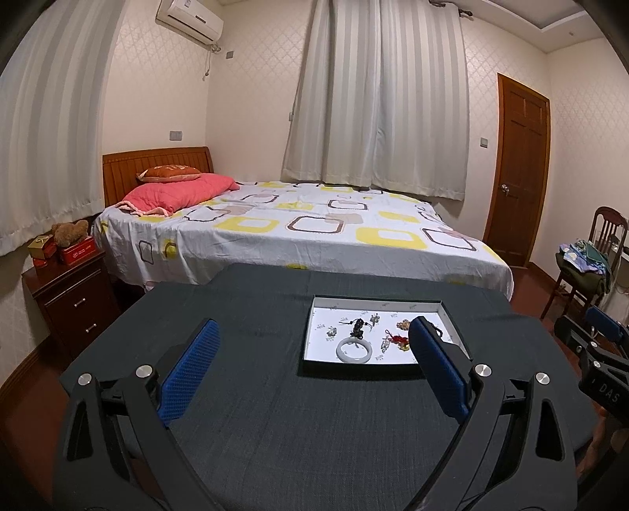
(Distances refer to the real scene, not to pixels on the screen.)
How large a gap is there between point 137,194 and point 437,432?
167.0 cm

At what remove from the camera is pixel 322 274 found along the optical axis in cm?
78.7

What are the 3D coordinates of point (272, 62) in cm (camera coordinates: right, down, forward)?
(-41.3, -184.8, 177.9)

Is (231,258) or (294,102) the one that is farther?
(294,102)

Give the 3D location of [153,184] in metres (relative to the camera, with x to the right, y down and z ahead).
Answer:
(-1.009, -0.429, 1.228)

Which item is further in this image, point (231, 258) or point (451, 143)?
point (451, 143)

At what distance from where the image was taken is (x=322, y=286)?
0.714m

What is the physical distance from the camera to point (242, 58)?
1.774 meters

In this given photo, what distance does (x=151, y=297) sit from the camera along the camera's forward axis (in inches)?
21.68

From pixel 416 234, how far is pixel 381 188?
1.239m

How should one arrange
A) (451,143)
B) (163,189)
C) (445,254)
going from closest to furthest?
(445,254)
(163,189)
(451,143)

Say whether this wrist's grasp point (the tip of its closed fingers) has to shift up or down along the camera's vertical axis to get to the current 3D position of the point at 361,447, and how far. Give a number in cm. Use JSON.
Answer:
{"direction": "down", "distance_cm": 24.2}

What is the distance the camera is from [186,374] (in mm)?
76

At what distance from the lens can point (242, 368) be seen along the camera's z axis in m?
0.392

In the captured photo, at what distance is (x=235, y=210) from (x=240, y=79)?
1.688m

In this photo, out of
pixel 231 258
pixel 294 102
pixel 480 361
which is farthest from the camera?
pixel 294 102

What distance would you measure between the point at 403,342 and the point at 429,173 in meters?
1.869

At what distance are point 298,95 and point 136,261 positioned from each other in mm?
1867

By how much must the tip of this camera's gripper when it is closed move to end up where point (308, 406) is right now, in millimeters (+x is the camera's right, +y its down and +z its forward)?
(-11, 207, 198)

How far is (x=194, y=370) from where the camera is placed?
8.3 cm

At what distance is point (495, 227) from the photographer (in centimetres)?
201.5

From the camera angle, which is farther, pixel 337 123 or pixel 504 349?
pixel 337 123

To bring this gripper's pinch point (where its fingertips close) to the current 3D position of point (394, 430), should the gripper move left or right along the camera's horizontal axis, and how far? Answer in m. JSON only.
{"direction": "right", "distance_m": 0.121}

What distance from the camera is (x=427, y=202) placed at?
2.015 metres

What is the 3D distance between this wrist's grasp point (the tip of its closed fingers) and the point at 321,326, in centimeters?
40.3

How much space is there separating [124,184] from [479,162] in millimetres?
2933

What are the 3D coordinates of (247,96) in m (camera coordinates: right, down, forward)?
(-0.654, -1.529, 1.938)
